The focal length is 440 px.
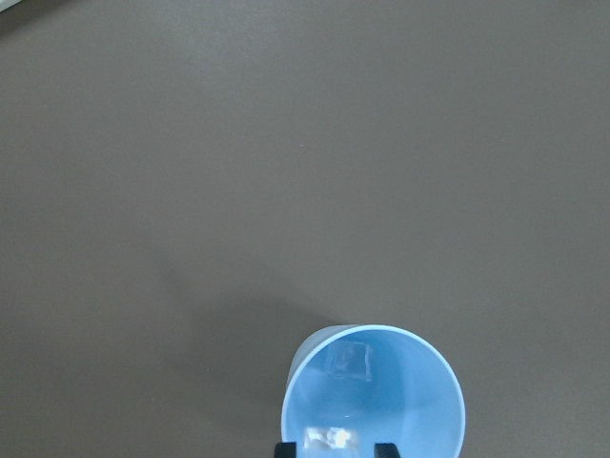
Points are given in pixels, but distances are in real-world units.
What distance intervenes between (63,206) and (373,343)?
0.19 m

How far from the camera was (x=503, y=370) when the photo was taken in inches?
10.80

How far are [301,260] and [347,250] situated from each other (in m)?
0.03

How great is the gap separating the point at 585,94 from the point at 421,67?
0.380 ft

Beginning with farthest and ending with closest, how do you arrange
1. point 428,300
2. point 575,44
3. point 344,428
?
point 575,44
point 428,300
point 344,428

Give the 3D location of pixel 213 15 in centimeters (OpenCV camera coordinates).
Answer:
(-5.6, -13.2, 27.2)

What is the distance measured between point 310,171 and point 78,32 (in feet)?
0.52

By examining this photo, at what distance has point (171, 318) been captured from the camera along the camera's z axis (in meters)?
0.25

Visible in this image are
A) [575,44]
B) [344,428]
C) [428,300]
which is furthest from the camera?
[575,44]

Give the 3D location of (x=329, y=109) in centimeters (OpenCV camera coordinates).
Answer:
(1.5, -7.6, 27.6)

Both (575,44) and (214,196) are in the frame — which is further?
(575,44)

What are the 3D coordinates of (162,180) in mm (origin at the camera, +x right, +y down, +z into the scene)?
(-84, -30, 260)

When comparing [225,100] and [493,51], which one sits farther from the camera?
[493,51]

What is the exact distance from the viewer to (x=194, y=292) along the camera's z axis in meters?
0.26

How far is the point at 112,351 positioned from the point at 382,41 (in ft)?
0.81

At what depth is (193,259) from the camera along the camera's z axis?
0.26 metres

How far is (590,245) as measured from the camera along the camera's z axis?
0.947 feet

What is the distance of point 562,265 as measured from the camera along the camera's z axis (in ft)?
0.94

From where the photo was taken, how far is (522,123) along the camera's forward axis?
29.1 centimetres

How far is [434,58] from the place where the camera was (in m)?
0.29

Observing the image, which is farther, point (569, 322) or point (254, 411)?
point (569, 322)

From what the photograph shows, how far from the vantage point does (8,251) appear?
246mm

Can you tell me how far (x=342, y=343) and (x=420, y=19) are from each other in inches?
8.35
